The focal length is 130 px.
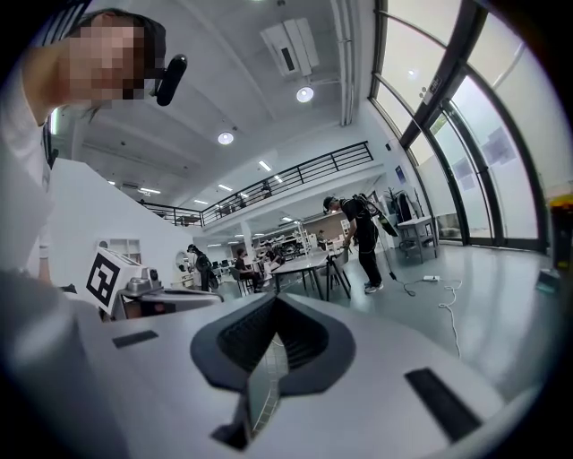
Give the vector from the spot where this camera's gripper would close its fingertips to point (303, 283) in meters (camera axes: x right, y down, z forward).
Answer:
(0.531, 1.181, 2.834)

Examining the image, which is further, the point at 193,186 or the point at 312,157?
the point at 193,186

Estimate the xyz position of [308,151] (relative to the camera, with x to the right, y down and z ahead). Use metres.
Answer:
(0.983, -2.696, 4.261)

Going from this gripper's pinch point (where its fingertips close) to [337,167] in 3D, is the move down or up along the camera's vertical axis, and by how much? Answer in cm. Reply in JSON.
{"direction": "up", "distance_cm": 204.3}

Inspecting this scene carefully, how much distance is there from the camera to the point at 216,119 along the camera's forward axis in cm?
349.0

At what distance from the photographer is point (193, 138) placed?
3.774 m

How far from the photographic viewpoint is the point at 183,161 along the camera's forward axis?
4441mm

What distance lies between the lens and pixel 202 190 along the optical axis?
5.537 m

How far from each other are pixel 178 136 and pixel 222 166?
79.34 inches

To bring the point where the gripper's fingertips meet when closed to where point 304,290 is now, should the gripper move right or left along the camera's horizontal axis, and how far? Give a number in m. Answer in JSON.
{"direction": "right", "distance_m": 0.484}

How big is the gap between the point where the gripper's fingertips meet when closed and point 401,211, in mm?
3810

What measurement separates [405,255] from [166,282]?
17.573 feet

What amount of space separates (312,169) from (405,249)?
11.562ft

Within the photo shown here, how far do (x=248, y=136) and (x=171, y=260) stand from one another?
4903 millimetres

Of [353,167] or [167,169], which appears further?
[167,169]

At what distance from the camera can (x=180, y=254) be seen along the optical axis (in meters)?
3.053

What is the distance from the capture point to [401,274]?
5.442ft

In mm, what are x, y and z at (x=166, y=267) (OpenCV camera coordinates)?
(-2618, 878, 2534)

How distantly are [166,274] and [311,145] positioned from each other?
568.6cm

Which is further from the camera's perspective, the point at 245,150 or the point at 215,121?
the point at 245,150

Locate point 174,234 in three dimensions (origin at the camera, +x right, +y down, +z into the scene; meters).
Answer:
(-2.747, 0.123, 2.987)

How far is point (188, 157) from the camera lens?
14.391 feet

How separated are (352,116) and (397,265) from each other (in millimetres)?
4701

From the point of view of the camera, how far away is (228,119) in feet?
11.960

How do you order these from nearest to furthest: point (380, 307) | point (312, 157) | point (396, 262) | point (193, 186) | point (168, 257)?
1. point (380, 307)
2. point (396, 262)
3. point (168, 257)
4. point (312, 157)
5. point (193, 186)

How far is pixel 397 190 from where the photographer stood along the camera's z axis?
9.615 ft

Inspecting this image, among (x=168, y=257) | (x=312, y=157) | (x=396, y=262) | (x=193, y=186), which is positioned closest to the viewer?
(x=396, y=262)
